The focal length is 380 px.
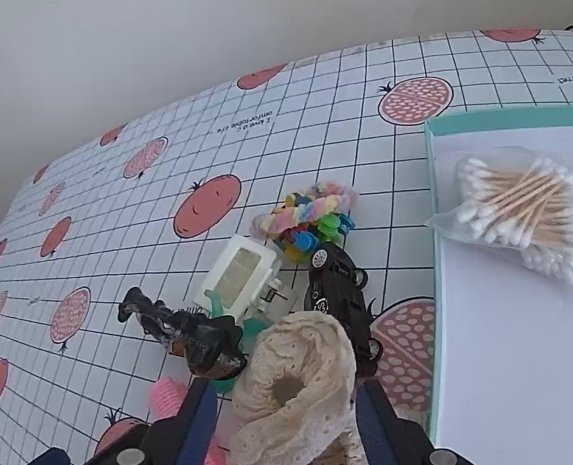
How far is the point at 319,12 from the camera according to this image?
42.6 cm

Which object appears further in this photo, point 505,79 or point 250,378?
point 505,79

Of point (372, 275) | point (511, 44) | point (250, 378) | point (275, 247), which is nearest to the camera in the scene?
point (250, 378)

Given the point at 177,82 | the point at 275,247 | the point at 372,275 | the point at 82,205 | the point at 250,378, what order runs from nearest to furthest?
1. the point at 250,378
2. the point at 372,275
3. the point at 275,247
4. the point at 82,205
5. the point at 177,82

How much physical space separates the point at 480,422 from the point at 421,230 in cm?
11.6

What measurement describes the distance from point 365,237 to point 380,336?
6.7cm

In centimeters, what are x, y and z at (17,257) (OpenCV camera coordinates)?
(-44.4, 2.4, 50.4)

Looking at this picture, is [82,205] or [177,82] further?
[177,82]

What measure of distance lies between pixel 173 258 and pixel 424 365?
21.5 cm

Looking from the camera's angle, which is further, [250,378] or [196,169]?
[196,169]

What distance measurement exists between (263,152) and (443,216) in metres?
0.198

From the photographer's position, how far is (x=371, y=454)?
0.086m

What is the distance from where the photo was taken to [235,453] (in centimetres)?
14.2

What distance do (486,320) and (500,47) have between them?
0.280m

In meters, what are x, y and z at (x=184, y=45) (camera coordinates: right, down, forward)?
(-0.152, -0.291, 0.508)

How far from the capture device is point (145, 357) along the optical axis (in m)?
0.251

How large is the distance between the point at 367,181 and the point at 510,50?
21.4 centimetres

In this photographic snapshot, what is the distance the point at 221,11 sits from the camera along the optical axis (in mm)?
452

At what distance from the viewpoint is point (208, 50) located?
508 mm

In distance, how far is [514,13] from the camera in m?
0.337

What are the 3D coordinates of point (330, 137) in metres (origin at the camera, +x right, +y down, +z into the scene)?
(0.036, -0.079, 0.303)

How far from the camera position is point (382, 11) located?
15.83 inches

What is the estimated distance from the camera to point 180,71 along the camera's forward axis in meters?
0.549
